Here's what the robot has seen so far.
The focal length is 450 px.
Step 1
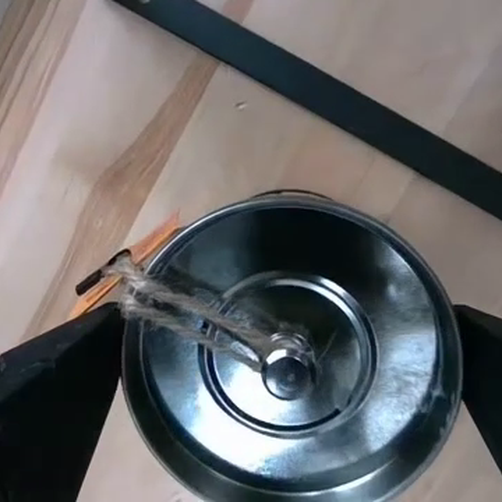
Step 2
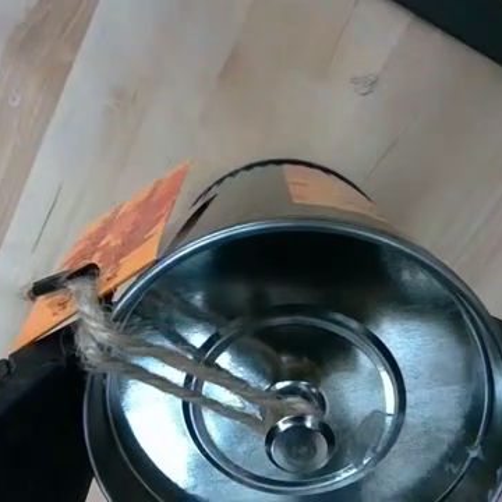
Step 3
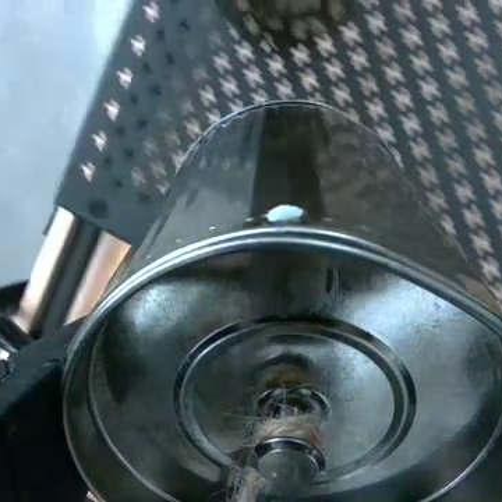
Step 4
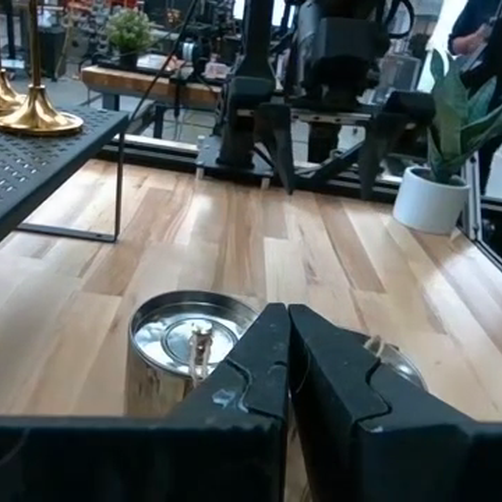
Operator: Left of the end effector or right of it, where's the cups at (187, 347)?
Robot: left
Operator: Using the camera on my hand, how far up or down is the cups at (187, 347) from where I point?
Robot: down: 2.6 in
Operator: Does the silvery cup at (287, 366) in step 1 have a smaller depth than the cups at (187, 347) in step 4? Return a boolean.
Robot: true
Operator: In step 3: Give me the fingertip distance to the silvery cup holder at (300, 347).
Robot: 1.0 in
